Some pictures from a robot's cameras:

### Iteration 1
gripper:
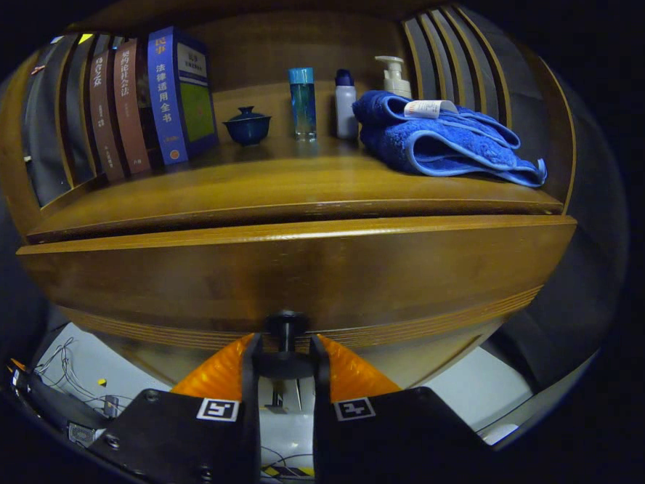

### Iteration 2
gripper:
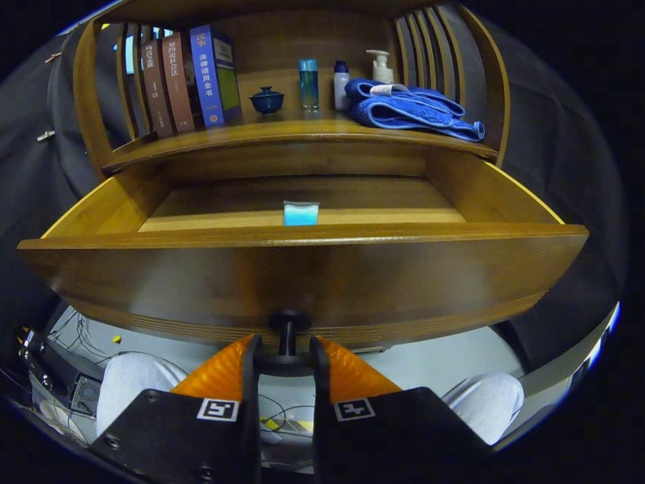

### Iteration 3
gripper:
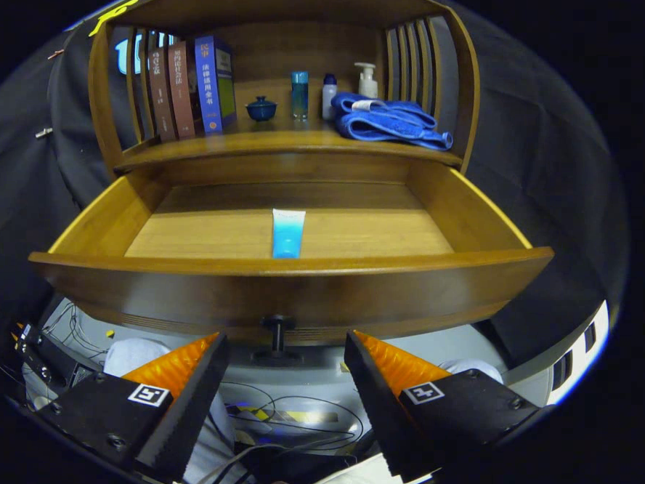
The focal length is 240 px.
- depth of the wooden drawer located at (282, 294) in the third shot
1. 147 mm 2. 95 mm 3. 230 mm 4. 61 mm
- 1.
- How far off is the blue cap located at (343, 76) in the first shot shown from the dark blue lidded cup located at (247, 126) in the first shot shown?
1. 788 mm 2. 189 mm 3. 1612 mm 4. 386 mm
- 2.
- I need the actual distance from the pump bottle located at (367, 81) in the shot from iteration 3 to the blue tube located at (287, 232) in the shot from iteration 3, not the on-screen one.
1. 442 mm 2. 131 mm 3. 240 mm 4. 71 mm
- 1.
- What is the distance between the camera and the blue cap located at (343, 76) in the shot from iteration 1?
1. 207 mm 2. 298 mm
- 2.
